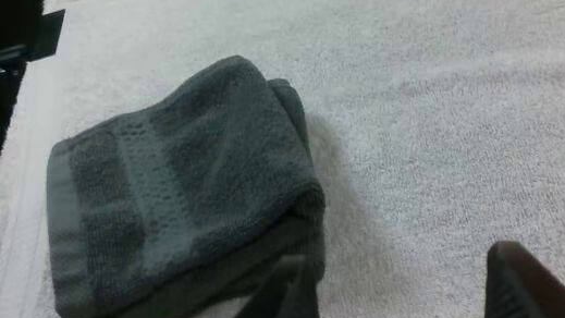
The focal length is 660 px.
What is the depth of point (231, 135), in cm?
39.2
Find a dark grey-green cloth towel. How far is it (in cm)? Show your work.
Position in the image: (180, 196)
Opposite edges: (50, 246), (309, 156)
Size in the image = √((309 - 50)² + (246 - 156)²) = 274 px
Actual size ≈ 14.2 cm
Depth = focal length × actual size / size in the image = 660 × 14.2 / 274 = 34.2 cm
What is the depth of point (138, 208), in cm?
37.0
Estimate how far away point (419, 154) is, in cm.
40.8
